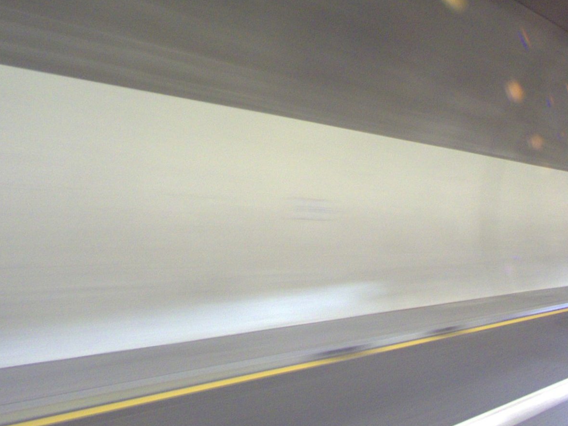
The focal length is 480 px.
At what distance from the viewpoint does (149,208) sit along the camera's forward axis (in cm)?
630

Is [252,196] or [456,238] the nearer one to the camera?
[252,196]

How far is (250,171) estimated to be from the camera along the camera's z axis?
703cm

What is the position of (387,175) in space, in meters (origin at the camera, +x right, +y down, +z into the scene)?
(1.87, -0.65, 8.50)

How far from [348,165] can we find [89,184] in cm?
392

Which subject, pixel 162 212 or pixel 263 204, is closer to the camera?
pixel 162 212

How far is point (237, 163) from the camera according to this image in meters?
6.90

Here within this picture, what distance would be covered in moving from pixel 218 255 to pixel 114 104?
7.22 feet

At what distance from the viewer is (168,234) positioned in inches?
252

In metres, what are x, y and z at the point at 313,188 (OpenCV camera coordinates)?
(0.48, -0.38, 7.64)

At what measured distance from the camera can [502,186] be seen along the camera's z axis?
10460mm

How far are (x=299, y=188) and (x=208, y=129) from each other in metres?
1.66

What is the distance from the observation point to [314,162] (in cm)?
761

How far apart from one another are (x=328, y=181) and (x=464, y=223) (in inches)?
146

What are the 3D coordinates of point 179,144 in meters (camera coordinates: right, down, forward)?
(-1.32, -0.85, 6.45)

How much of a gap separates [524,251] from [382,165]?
198 inches

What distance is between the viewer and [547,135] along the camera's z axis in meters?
10.8

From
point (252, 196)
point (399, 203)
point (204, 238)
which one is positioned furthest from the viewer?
point (399, 203)

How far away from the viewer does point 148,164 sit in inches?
247

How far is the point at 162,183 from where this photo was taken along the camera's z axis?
21.0ft

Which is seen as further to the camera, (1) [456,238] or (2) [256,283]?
(1) [456,238]

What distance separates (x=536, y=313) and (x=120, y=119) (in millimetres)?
7370

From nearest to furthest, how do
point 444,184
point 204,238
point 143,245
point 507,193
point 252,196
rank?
point 143,245
point 204,238
point 252,196
point 444,184
point 507,193
